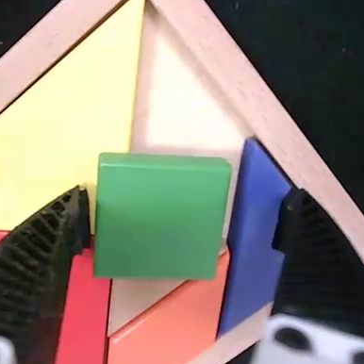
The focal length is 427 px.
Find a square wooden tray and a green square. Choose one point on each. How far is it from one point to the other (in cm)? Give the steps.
Square wooden tray: at (207, 28), depth: about 11.8 cm
Green square: at (160, 217), depth: about 11.7 cm
Gap across the image: about 5.3 cm
Depth gap = 11.8 - 11.7 = 0.1 cm
Distance = sqrt(gap across the image^2 + depth gap^2) = sqrt(5.3^2 + 0.1^2) = 5.3 cm
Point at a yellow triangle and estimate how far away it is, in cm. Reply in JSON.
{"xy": [47, 150], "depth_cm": 12.5}
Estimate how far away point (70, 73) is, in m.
0.119
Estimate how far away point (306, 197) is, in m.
0.119
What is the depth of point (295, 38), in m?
0.123
